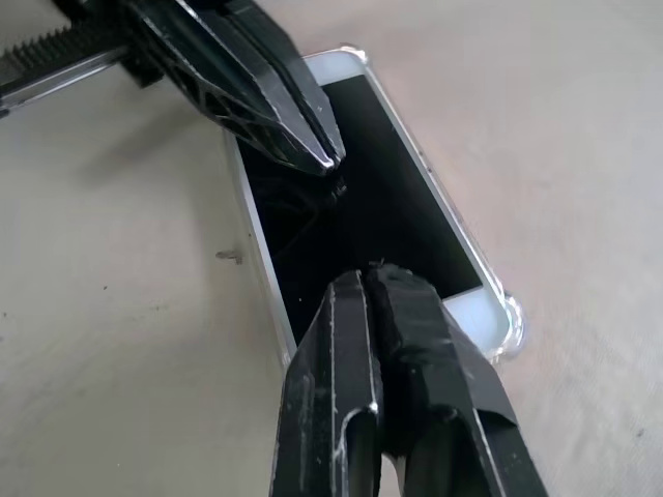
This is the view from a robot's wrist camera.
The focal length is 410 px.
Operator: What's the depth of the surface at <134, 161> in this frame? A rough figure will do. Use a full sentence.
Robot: The z-distance from the camera to the surface at <134, 161> is 5 inches.
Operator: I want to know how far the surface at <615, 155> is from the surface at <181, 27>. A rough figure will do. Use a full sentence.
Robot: The vector from the surface at <615, 155> to the surface at <181, 27> has a length of 5 inches.
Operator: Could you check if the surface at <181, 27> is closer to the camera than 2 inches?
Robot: No.
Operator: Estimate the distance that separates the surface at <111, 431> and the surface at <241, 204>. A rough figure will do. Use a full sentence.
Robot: Taking depth into account, the surface at <111, 431> and the surface at <241, 204> are 3 inches apart.
